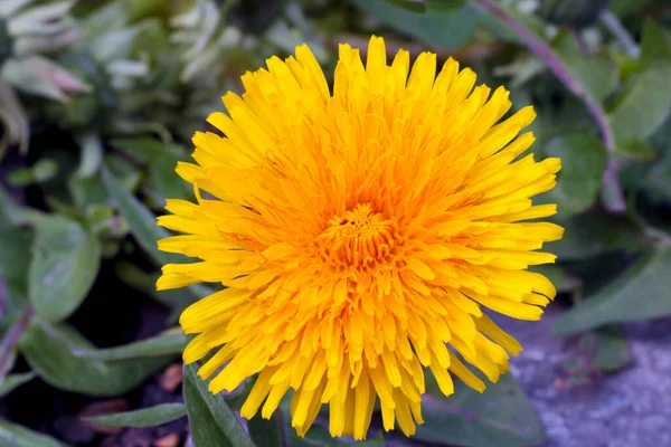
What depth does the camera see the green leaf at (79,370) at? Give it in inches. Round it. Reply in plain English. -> Measured from the camera, the green leaf at (79,370) is 5 in away.
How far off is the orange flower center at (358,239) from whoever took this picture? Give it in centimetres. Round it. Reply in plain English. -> In this image, the depth of the orange flower center at (358,239) is roughly 10 cm.
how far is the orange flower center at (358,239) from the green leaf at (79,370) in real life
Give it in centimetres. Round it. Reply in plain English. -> Measured in 3D, the distance from the green leaf at (79,370) to the orange flower center at (358,239) is 5 cm.
